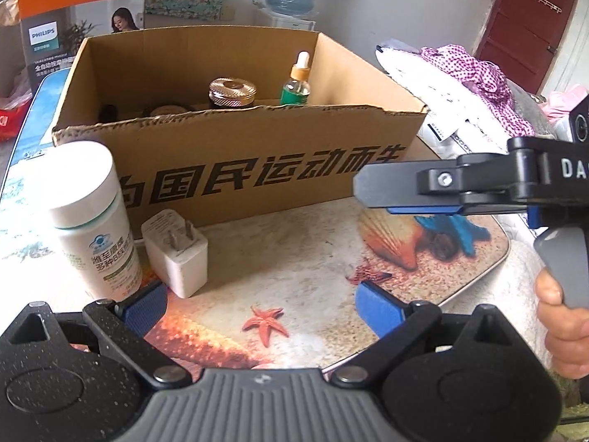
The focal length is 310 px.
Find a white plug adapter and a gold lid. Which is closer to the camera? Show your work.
White plug adapter: pixel (176, 253), depth ≈ 18.7 cm
Gold lid: pixel (232, 92), depth ≈ 34.9 cm
Compare the depths: 18.7 < 34.9
Answer: white plug adapter
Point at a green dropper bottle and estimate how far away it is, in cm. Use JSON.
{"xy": [296, 83], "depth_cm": 35.1}
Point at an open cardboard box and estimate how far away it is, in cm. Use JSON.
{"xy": [259, 178], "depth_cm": 24.2}
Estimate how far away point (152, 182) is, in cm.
20.3
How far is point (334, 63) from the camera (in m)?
0.37
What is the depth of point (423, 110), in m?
0.26
